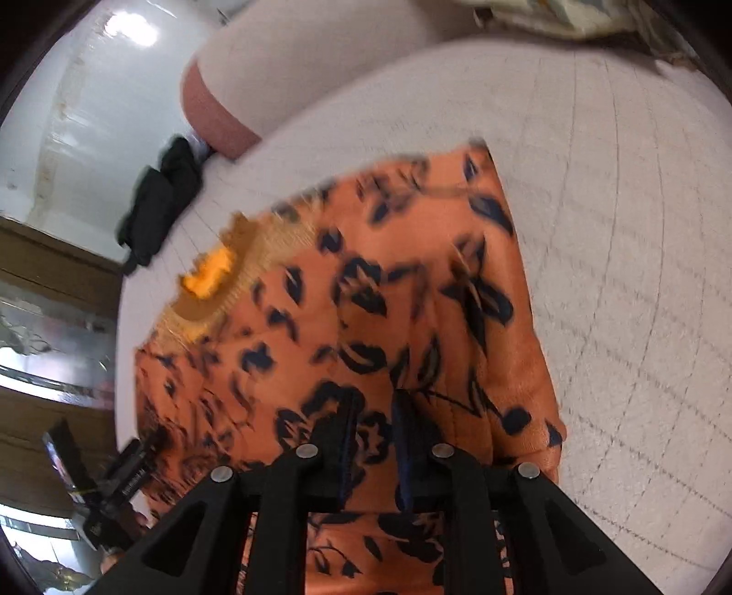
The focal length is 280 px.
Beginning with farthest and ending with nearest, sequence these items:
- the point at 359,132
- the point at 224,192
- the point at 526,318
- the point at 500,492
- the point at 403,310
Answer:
the point at 224,192 > the point at 359,132 > the point at 403,310 > the point at 526,318 > the point at 500,492

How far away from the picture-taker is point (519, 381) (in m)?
0.095

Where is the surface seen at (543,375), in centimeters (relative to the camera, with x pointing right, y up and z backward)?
(6.8, -2.2, -9.5)

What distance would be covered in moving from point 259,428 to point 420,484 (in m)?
0.121

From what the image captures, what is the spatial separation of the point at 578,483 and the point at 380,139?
26.0cm

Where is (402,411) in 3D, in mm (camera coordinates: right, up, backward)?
(11, -32, -95)

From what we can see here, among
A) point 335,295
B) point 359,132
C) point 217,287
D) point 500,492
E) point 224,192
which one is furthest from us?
point 224,192

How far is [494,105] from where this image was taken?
149 millimetres

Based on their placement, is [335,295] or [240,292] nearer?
[335,295]

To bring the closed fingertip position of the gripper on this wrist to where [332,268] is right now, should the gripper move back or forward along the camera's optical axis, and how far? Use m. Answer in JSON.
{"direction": "forward", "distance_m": 0.026}

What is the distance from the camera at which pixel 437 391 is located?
0.355 ft

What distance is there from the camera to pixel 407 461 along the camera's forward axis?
72mm

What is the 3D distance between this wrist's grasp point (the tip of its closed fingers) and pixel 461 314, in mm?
56

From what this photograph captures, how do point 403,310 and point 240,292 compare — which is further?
point 240,292

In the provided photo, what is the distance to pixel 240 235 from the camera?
0.799 ft

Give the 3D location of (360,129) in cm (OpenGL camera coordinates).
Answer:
(-1.0, 17.0, -20.9)

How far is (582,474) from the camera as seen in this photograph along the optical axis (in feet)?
0.287

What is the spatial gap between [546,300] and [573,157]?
99mm

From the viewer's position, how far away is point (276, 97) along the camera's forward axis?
0.323m

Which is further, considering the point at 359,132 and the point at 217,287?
the point at 217,287

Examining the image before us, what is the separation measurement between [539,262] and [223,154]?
533 millimetres

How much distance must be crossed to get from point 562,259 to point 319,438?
136 millimetres

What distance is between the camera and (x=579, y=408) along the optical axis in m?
0.098

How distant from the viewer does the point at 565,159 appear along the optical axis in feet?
0.393

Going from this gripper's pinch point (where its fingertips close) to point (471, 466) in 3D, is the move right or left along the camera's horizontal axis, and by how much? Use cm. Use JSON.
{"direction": "right", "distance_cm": 2.7}

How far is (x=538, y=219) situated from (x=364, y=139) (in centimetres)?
15.7

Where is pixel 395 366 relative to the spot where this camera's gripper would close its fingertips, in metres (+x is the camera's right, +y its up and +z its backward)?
(0.009, 0.016, 0.005)
